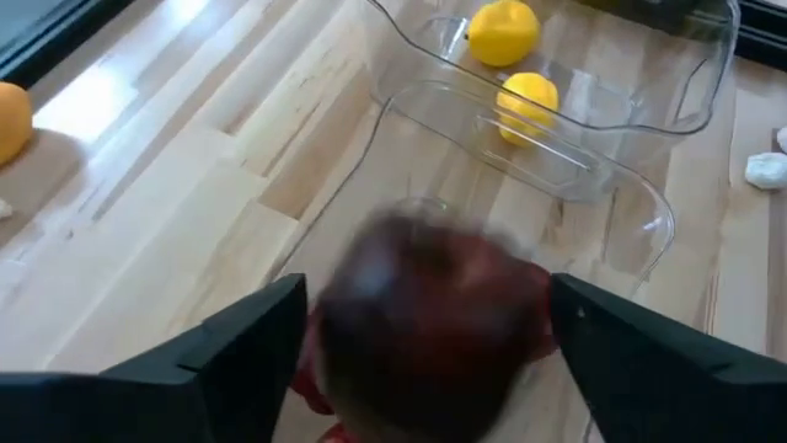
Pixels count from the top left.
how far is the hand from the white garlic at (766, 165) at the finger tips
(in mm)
Close to 402mm.

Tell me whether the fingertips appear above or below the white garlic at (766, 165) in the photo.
In the photo, the fingertips are below the white garlic at (766, 165).

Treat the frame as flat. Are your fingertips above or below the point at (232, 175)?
The fingertips appear below the point at (232, 175) in the frame.

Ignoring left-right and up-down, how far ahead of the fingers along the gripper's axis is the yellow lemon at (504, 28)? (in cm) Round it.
Around 30cm forward.

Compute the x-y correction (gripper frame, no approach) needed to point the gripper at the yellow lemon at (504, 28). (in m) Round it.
You'd move 0.09m to the right and 0.10m up.

